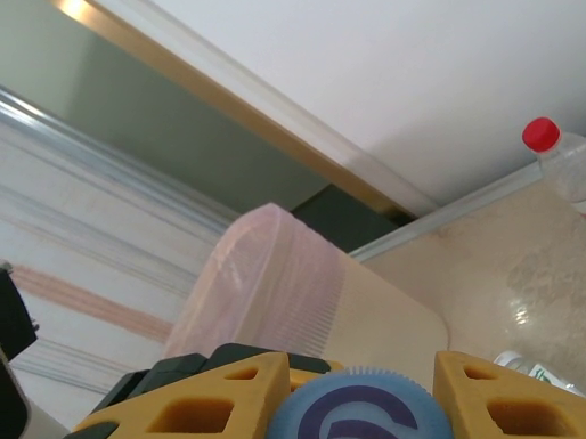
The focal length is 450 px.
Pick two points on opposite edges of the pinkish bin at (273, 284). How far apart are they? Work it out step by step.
True size ≈ 33.5 cm
Edges: (198, 278), (423, 305)
Size in pixels = sqrt((423 - 198)^2 + (305 - 278)^2) = 227 px
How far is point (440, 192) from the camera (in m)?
0.870
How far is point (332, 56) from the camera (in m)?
0.659
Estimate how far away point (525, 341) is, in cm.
53.2
